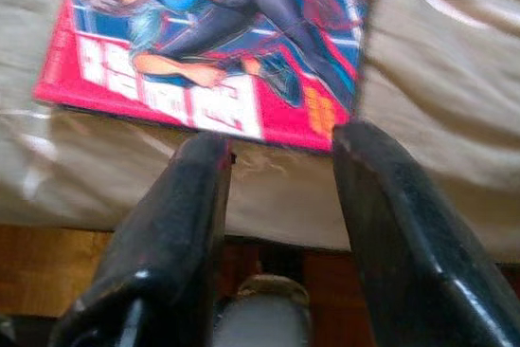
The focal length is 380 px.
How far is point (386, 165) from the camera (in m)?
0.071
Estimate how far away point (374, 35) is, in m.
0.251
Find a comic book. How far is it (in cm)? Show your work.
Location: (222, 27)
Opposite edges: (63, 0), (361, 45)
Span in the image = √((361 - 63)² + (45 - 0)²) = 301 px
True span ≈ 21.0 cm
Depth = focal length × true span / span in the image = 380 × 21.0 / 301 = 26.5 cm
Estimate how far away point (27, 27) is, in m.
0.277
